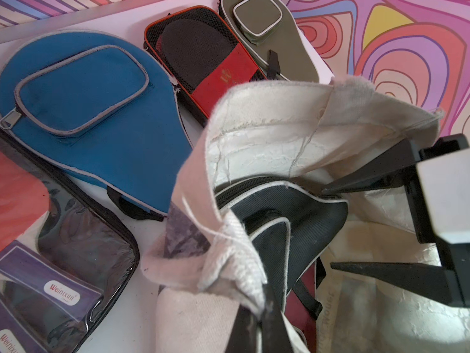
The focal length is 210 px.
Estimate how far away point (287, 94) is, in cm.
13.1
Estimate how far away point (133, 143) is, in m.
0.296
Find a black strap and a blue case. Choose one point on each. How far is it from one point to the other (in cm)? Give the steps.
Black strap: pixel (126, 207), depth ~ 28.8 cm
Blue case: pixel (84, 92), depth ~ 27.8 cm
Gap across the image ~ 15.1 cm
Depth gap = 28.8 - 27.8 = 1.0 cm
Straight-line distance = sqrt(gap across the image**2 + depth gap**2) = sqrt(15.1**2 + 1.0**2) = 15.1 cm
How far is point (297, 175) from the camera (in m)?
0.219
